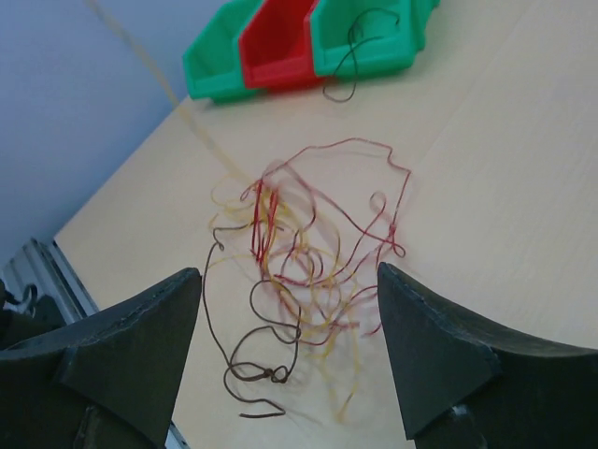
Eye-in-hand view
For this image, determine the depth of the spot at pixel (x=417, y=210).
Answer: 31.6 centimeters
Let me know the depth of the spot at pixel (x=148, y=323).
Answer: 9.8 centimeters
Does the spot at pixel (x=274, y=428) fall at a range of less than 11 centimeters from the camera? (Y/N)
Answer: N
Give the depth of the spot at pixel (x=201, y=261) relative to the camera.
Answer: 40.7 centimeters
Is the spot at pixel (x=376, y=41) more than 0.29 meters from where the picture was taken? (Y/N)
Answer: Y
